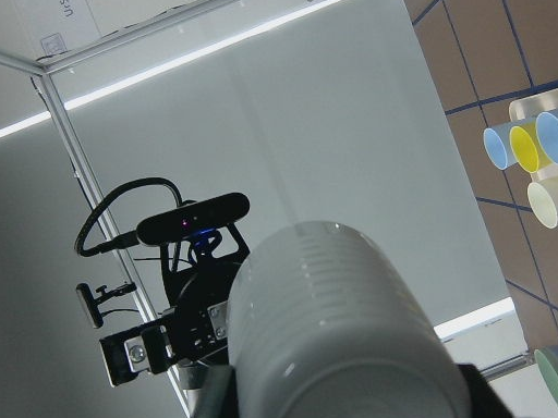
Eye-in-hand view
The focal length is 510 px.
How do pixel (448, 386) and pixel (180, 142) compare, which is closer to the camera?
Pixel (448, 386)

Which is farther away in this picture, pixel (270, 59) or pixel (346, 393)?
Pixel (270, 59)

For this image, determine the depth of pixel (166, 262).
0.42 m

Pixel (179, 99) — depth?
2.34 m

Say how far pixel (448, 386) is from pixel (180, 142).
2.32 m

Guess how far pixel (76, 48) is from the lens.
1.32 m

